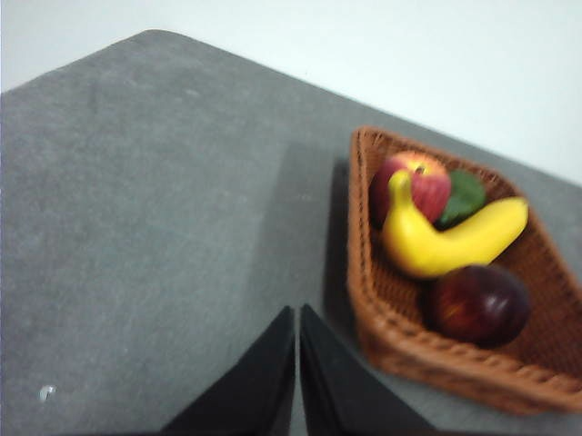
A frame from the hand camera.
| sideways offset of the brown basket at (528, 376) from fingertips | Right: 13 cm. |
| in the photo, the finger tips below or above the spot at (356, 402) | Above. |
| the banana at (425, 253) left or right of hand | Right. |
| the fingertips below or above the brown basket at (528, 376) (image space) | Above. |
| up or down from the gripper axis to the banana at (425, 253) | Down. |
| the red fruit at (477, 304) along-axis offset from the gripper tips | 13 cm. |
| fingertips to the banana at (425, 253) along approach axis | 18 cm. |
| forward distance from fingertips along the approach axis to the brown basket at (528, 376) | 8 cm. |
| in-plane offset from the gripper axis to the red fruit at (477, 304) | Right: 12 cm, down: 8 cm. |
